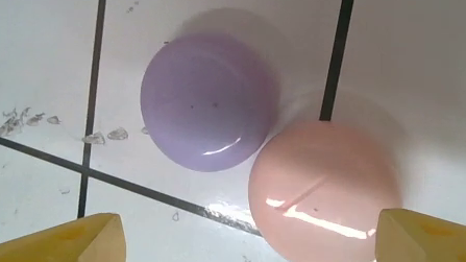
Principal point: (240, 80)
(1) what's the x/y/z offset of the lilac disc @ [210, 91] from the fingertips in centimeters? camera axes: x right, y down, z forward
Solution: (-1.2, -3.1, 4.4)
